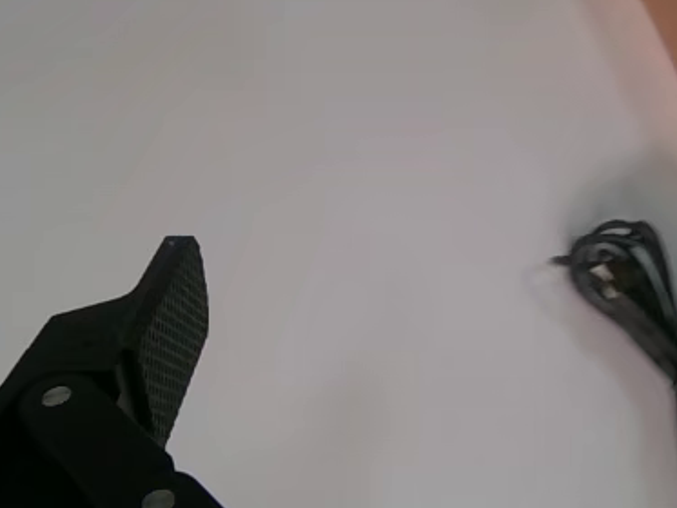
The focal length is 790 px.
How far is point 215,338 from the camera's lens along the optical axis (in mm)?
281

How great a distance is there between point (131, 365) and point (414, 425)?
18.0 centimetres

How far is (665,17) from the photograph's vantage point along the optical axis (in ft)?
1.087

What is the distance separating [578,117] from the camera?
324mm

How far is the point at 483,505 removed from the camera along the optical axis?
0.908ft

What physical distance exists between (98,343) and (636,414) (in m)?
0.233

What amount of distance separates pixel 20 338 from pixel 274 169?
105 millimetres

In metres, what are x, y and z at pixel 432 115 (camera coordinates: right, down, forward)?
(0.038, -0.056, 0.315)

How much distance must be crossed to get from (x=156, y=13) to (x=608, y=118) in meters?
0.190

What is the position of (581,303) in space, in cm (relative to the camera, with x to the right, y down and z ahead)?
(9.5, 1.9, 30.1)

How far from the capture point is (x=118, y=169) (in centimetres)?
29.3

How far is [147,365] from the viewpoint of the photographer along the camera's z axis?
120 mm

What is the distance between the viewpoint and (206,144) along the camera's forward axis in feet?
0.983

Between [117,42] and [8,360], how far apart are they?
0.123m

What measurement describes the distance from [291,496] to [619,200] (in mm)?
172

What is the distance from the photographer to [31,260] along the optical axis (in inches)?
11.03

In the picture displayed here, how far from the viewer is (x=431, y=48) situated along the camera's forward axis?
0.324m

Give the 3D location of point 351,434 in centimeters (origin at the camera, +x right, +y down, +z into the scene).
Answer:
(0.5, 6.2, 27.8)
